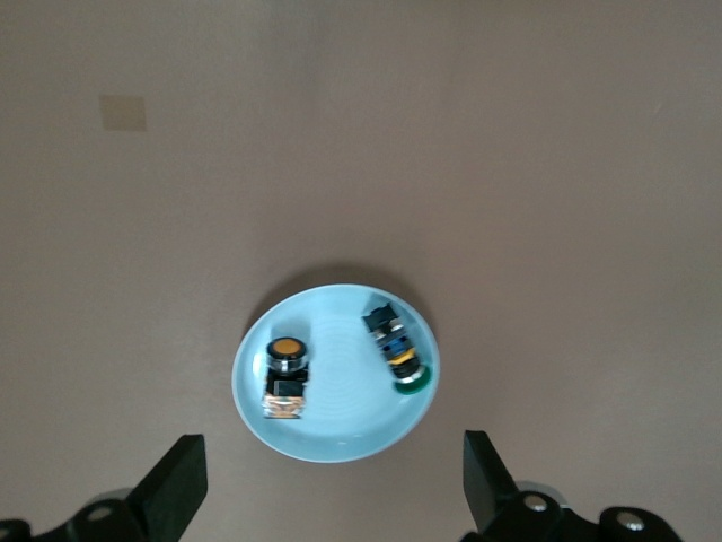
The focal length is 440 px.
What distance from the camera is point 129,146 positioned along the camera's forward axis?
317 mm

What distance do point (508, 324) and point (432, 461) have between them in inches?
6.73

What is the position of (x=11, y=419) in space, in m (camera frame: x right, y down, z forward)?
(-0.303, 0.123, 0.373)

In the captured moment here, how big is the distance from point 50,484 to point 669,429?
659 millimetres

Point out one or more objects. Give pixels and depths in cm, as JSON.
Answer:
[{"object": "orange switch", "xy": [285, 376], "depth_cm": 37.2}, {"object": "green-topped switch", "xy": [395, 349], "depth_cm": 36.9}]

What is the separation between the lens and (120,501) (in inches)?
4.26

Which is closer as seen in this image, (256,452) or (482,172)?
(482,172)

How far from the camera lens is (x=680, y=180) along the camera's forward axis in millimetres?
402

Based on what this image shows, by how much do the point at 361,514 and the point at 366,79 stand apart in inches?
17.12

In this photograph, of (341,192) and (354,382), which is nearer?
(341,192)

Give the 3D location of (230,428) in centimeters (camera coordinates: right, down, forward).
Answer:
(-12.7, 14.5, 41.2)

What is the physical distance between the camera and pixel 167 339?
1.220ft

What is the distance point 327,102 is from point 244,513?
407 mm

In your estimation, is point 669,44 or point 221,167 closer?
point 221,167

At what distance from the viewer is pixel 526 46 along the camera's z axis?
0.340 m

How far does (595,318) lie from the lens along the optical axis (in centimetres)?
43.9

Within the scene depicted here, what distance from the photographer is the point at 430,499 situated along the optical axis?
486 mm

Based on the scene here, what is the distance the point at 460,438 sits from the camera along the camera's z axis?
46.4 cm
